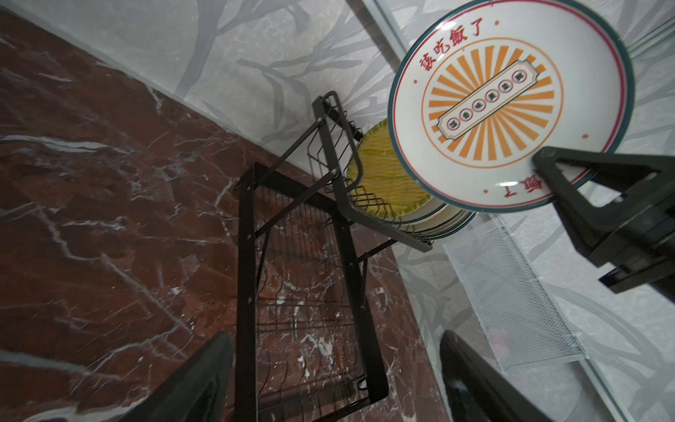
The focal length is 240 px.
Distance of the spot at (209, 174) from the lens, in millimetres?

About 454 mm.

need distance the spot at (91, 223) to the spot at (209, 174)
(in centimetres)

About 19 cm.

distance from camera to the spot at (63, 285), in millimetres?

About 251 mm.

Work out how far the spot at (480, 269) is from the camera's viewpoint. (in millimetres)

About 749 mm.

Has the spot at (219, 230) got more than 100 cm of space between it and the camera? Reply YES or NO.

NO.

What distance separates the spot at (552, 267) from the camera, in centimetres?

About 66 cm.

